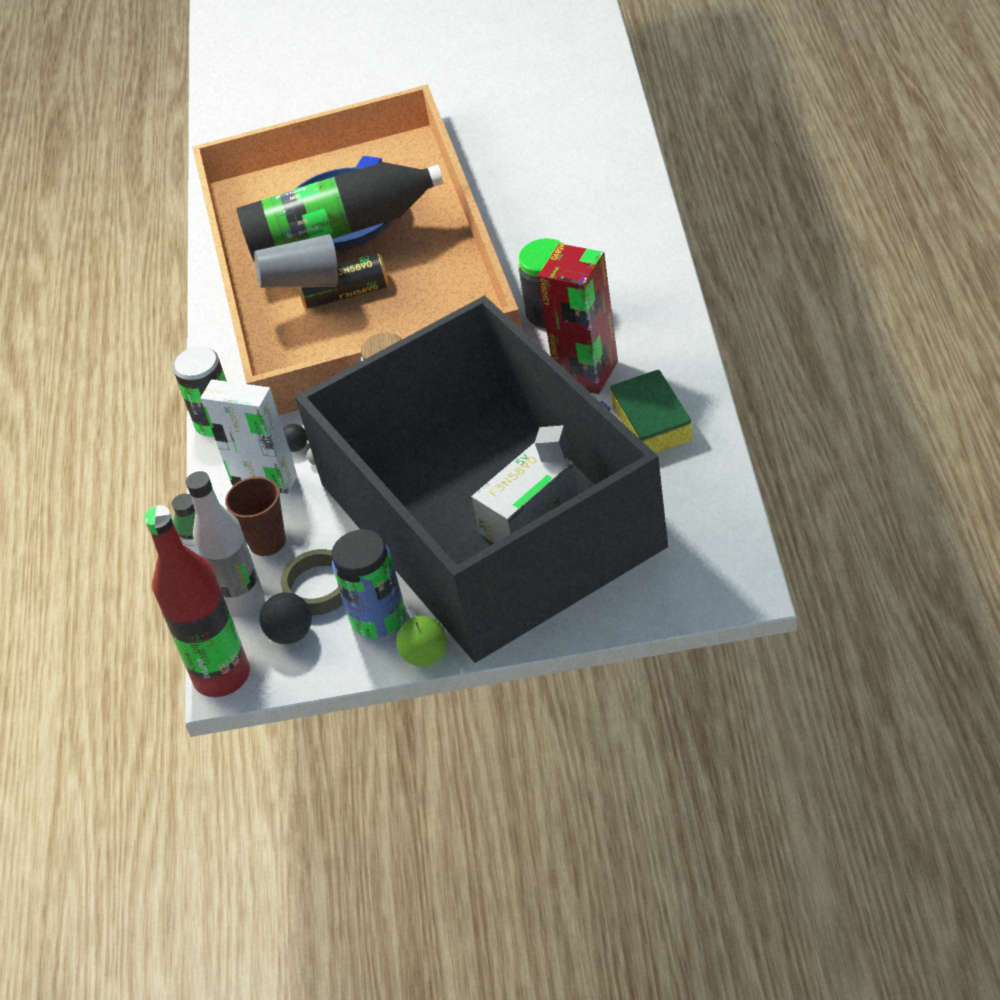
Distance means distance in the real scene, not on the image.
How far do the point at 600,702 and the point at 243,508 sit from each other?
868mm

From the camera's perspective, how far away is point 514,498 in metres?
2.40

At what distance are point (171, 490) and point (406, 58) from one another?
952mm

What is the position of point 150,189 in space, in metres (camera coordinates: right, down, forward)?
(-0.802, -0.713, 4.270)

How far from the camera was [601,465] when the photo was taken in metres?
2.44

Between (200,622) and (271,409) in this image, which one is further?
(271,409)

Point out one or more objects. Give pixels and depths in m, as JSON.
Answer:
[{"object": "bottle", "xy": [335, 205], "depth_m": 2.788}, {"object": "cube", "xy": [552, 444], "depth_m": 2.405}]

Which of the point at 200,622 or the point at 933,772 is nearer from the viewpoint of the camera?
the point at 200,622

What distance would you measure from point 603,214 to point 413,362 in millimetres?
529

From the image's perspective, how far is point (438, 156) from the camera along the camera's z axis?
119.78 inches

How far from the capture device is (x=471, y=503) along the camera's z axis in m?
2.50

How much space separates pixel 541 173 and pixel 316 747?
1022 millimetres

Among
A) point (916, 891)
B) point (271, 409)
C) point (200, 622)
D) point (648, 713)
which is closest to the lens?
point (200, 622)

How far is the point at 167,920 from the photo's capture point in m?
2.94

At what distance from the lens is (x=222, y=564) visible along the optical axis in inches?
92.58

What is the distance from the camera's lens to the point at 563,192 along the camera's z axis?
9.639 ft

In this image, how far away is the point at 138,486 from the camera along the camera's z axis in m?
3.61

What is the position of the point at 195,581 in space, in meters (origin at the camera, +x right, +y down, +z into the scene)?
(-0.361, 0.097, 2.205)
